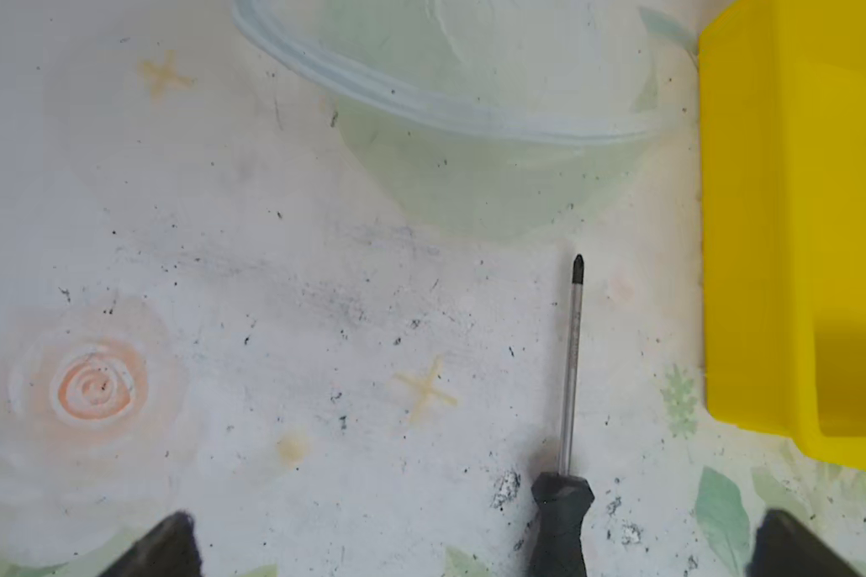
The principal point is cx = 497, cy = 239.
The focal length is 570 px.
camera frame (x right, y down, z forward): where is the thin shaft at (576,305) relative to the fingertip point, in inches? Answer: (1.9, -0.6, 7.8)
